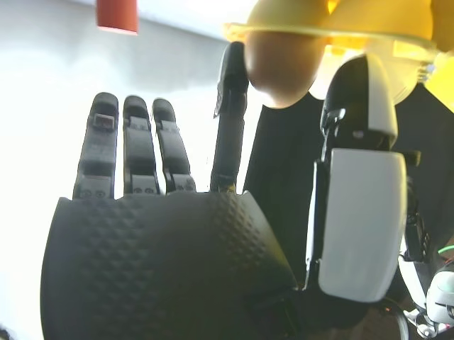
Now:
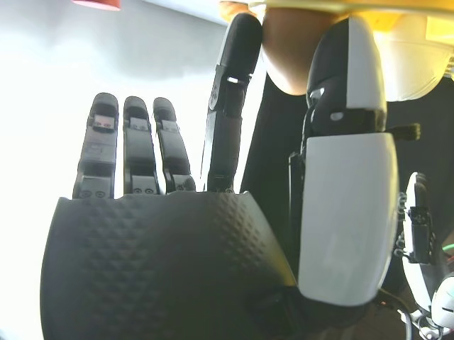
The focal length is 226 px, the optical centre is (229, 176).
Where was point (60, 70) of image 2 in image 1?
[77, 82]
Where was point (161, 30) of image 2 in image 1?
[168, 46]
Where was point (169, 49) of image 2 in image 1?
[175, 63]
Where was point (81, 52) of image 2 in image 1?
[97, 67]
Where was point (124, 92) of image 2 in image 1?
hidden
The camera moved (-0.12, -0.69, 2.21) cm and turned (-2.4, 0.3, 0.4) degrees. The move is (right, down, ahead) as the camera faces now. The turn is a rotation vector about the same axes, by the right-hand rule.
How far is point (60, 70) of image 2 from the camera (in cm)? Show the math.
Same point in image 1: (77, 82)
Lens distortion: too large to triangulate
Depth by eye ≈ 24.5 cm
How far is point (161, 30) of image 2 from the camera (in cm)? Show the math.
Same point in image 1: (168, 46)
Lens distortion: too large to triangulate
Depth by eye ≈ 30.3 cm
